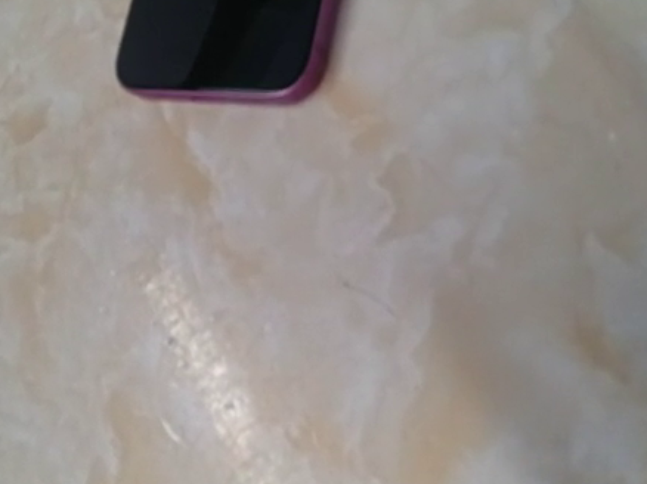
The camera is separated from point [621, 436] by 164 millimeters.
Measured in 3D, the distance from point [621, 436] to point [50, 359] is 168 millimeters.
In this image, the depth of point [557, 232] is roughly 179 millimeters.
Comparing point [405, 456] with point [50, 359], the nearer to the camera is point [405, 456].
Taking depth into account, point [587, 207] and point [380, 199] are 53 millimeters apart.
The estimated depth of point [380, 199] from the camera is 198 millimeters.
